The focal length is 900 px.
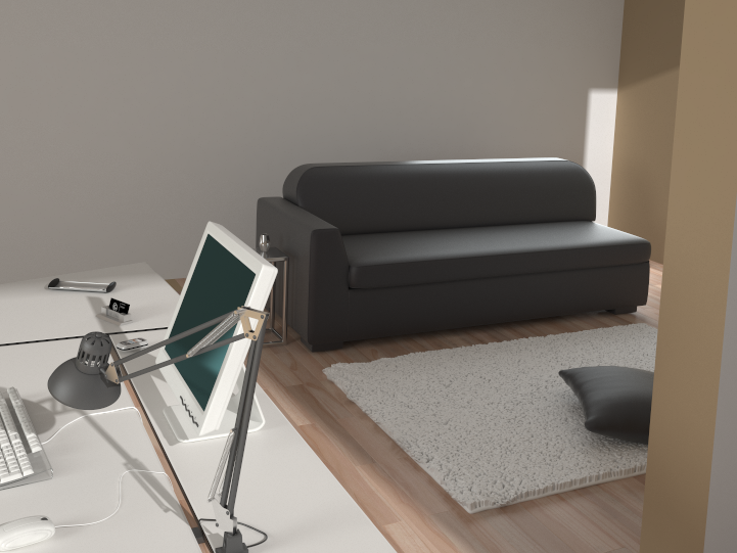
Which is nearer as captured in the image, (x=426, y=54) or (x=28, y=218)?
(x=28, y=218)

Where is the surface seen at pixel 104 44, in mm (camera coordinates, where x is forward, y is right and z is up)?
(5368, -1591, 1395)

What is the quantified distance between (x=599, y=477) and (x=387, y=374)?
121 centimetres

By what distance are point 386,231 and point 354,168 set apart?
16.8 inches

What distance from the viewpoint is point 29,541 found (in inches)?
66.5

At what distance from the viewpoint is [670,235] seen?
8.51 ft

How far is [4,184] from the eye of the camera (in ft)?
17.6

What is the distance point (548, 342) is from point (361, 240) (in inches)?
45.6

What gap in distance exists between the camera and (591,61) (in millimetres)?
6831

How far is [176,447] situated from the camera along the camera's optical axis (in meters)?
2.08

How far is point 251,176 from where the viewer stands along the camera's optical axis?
5961 mm

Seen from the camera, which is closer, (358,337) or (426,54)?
(358,337)

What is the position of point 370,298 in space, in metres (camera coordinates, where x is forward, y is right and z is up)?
(4.70, 0.01, -0.11)

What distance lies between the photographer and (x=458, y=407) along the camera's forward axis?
4.00 metres

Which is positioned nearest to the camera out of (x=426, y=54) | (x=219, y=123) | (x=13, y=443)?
(x=13, y=443)

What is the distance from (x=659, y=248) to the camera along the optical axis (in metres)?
6.76

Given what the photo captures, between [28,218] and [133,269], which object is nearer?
[133,269]

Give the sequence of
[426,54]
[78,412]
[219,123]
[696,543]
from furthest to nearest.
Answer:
[426,54] > [219,123] > [696,543] > [78,412]

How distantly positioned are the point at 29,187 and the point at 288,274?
1.84 metres

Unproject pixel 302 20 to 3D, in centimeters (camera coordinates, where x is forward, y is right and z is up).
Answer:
(582, -44, 168)

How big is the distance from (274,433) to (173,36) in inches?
156

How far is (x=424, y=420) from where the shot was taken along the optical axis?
386 centimetres

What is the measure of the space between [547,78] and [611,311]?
2.12m
